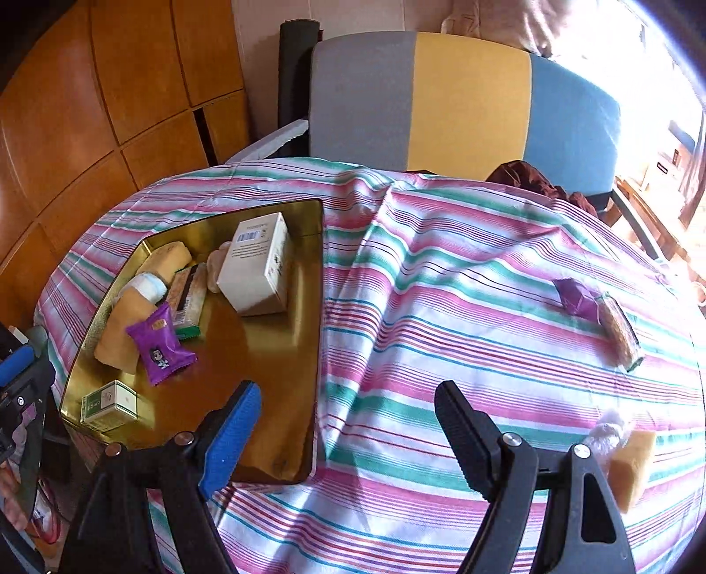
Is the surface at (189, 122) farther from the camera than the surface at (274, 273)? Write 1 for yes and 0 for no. 1
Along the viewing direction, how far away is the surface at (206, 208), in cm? roughly 42.3 cm
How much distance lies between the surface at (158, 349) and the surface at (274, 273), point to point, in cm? roughly 13.1 cm
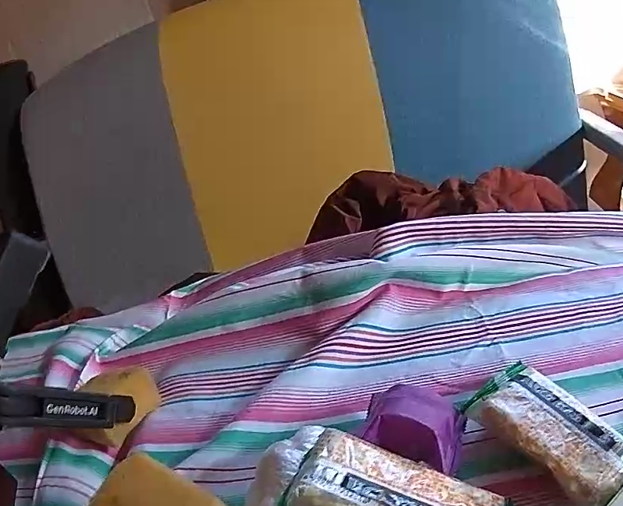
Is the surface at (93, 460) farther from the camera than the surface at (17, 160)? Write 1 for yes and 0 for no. 0
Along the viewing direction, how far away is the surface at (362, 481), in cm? roughly 19.3 cm
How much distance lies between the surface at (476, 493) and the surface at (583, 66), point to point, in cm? roughly 119.4 cm
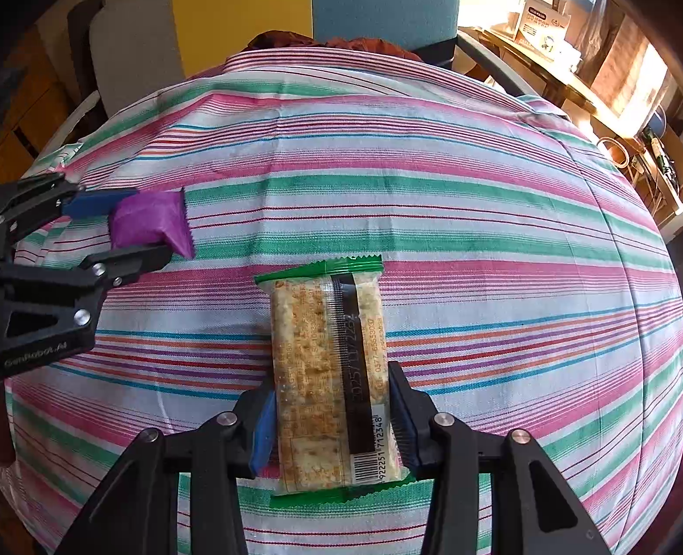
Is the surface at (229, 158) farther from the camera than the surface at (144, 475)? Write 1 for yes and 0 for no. 1
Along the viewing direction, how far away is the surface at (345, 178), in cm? roughly 16.9 cm
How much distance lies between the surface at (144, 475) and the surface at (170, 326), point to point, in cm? roughly 9.9 cm
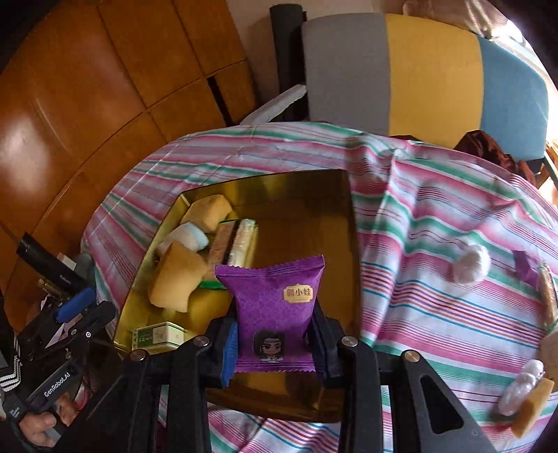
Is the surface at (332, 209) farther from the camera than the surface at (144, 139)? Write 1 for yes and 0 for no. 0
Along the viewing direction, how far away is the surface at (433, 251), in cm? roughly 21.0 cm
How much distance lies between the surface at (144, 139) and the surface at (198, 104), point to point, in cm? roughly 35.3 cm
